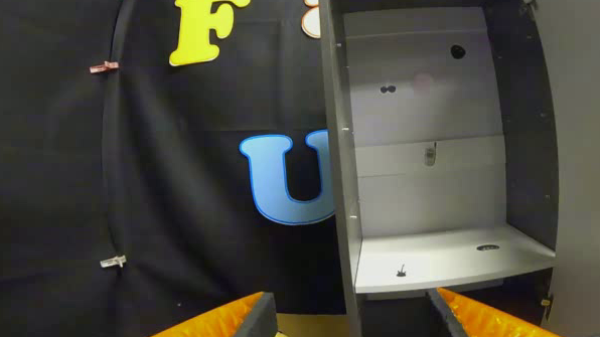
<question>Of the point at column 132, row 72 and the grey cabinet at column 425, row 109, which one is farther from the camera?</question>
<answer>point at column 132, row 72</answer>
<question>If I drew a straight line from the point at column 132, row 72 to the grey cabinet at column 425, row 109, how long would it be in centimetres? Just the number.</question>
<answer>93.7</answer>
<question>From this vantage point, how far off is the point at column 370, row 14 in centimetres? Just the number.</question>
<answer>70.4</answer>
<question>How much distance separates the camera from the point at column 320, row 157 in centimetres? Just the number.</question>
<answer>90.8</answer>
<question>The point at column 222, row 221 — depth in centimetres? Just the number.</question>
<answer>97.0</answer>
